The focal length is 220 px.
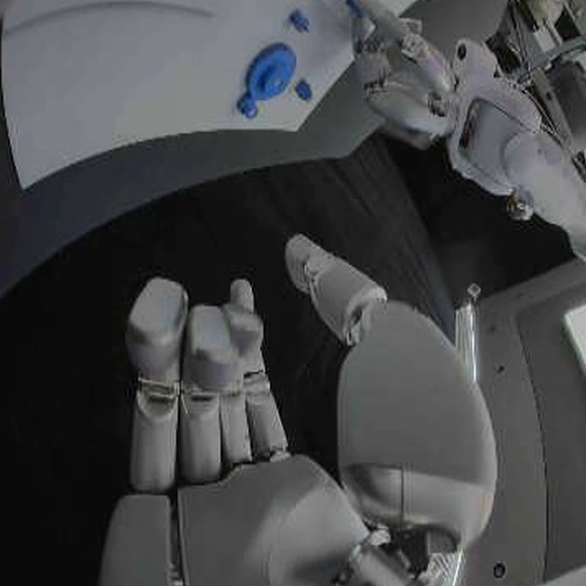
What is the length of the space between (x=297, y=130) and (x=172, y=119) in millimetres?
270

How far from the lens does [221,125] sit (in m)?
0.242

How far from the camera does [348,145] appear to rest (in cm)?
67.7

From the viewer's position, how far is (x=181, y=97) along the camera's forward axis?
0.550ft

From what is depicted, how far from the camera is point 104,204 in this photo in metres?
0.192

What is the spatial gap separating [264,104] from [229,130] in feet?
0.175

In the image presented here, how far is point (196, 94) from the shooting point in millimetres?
177

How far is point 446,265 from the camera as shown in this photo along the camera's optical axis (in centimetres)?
267.8

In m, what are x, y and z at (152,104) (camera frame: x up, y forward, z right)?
(0.138, 0.149, -0.121)

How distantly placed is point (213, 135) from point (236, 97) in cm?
5.3

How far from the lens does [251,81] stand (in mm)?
199

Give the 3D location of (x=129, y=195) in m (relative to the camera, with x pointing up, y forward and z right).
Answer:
(0.100, 0.216, -0.193)

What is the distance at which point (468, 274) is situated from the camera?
8.452ft

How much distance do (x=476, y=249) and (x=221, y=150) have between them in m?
3.445

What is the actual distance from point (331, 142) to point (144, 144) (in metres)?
0.510

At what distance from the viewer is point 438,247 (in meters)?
2.682

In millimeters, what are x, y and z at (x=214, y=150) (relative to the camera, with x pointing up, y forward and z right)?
(163, 283, -108)

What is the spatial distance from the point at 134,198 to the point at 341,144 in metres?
0.591
